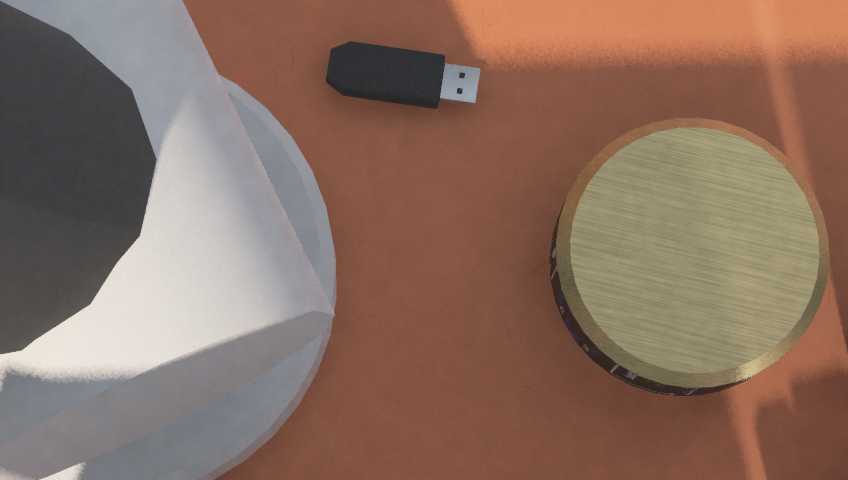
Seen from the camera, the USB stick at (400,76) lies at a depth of 657 millimeters.
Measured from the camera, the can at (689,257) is 622 millimeters away.
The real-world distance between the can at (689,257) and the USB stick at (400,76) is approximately 112 millimeters.
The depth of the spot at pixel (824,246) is 626 millimeters.
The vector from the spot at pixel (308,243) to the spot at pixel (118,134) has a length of 172 millimeters.
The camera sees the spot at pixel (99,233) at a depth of 443 millimeters.
